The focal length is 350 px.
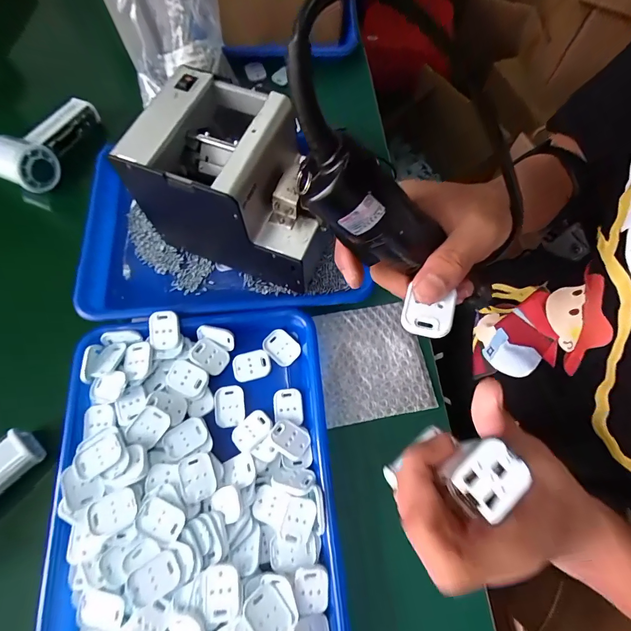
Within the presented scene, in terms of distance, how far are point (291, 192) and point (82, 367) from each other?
27.1 cm

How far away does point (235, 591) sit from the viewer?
0.941 ft

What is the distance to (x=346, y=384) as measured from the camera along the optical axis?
380 millimetres

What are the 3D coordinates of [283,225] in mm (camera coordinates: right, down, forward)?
(-32, -91, 352)

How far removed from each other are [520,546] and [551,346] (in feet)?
0.687

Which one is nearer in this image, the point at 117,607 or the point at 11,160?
the point at 117,607

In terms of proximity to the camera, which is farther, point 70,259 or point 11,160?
point 70,259

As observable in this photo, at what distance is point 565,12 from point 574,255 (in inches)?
51.12

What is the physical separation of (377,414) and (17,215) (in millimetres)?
892

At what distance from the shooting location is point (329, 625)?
11.65 inches

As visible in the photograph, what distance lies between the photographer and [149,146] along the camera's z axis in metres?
0.291

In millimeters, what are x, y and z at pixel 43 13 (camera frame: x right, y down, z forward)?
(-584, -647, 748)

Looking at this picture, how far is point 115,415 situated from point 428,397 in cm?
31.5

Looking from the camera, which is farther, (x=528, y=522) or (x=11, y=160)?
(x=11, y=160)

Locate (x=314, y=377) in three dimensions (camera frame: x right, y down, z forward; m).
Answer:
(-0.001, 0.067, 0.379)

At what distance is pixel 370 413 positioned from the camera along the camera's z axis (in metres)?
0.367

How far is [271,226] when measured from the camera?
351 millimetres

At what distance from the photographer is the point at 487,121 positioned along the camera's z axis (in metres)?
1.432

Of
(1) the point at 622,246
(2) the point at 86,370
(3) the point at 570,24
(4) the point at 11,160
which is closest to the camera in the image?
(1) the point at 622,246

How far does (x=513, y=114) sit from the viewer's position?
1399 mm

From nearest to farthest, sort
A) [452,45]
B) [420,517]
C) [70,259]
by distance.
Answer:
[420,517], [70,259], [452,45]

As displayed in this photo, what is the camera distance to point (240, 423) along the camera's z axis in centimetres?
35.6

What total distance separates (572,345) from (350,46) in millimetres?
514
